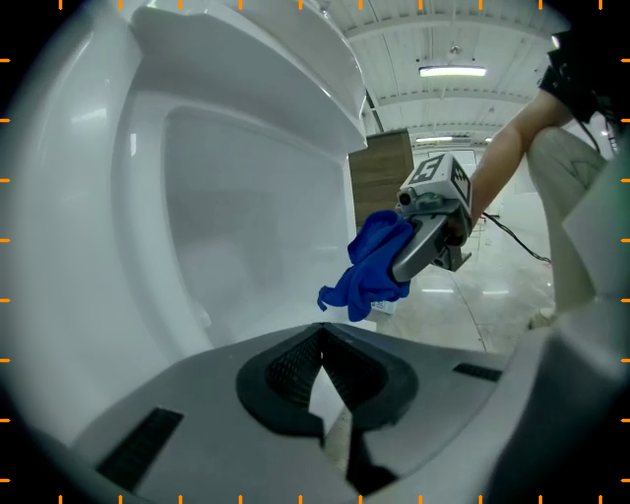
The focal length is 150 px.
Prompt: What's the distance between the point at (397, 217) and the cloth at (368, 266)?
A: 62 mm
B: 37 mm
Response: A: 62 mm

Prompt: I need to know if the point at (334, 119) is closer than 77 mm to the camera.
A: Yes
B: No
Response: B: No

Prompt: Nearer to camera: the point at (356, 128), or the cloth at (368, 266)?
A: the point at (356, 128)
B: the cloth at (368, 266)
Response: B: the cloth at (368, 266)

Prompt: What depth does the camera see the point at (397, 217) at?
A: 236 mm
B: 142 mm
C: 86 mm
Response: B: 142 mm

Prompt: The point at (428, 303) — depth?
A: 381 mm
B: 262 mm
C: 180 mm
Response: A: 381 mm

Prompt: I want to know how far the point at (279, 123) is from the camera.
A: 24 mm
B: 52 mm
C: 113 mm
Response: C: 113 mm

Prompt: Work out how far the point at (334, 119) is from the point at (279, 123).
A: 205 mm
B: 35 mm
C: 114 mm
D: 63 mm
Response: D: 63 mm

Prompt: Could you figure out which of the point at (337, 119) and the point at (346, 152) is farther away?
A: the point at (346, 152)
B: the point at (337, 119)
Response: A: the point at (346, 152)

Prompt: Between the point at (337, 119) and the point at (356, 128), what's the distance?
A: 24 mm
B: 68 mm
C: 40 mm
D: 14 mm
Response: C: 40 mm

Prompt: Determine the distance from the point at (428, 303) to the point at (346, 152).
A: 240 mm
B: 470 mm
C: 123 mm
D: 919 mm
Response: B: 470 mm

